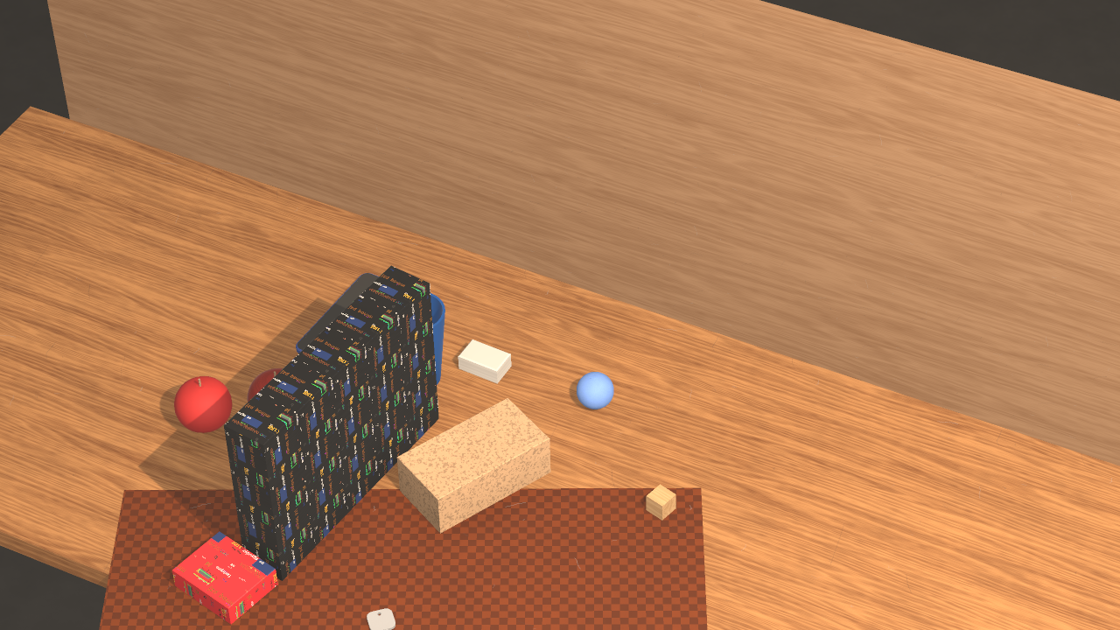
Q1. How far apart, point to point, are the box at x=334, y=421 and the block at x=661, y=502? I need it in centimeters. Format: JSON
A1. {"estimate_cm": 37}

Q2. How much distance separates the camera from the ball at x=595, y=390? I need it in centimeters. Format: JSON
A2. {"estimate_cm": 284}

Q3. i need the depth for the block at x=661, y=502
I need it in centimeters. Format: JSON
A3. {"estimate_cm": 274}

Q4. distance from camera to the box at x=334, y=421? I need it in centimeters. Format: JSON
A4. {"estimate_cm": 265}

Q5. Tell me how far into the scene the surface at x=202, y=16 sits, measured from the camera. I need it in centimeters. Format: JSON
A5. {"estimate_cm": 315}

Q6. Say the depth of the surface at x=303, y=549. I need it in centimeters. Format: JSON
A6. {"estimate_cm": 270}

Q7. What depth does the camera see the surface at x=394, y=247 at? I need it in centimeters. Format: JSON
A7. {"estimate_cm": 308}

